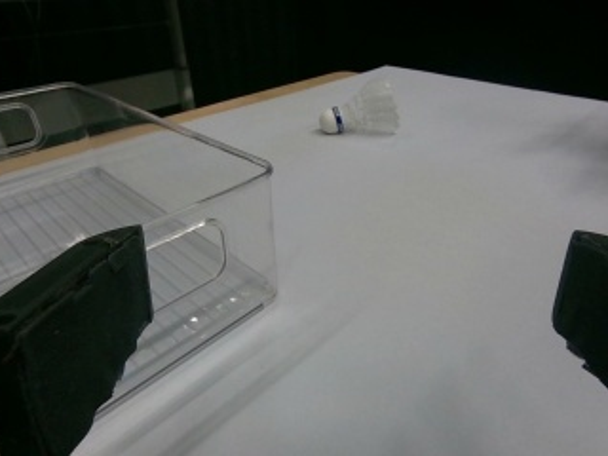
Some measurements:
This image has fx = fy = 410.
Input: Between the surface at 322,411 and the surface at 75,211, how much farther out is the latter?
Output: Just about 14.4 cm.
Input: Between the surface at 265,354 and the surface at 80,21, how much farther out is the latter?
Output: Just about 157.5 cm.
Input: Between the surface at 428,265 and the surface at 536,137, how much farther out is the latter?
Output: Just about 17.6 cm.
